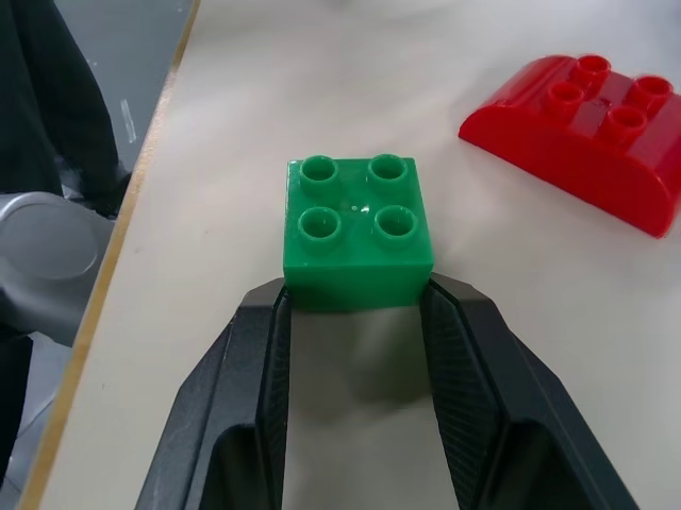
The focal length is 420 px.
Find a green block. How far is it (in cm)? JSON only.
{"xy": [358, 250], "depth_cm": 8.4}
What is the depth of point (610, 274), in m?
0.10
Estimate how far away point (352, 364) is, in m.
0.10
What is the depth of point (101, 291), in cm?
10.5
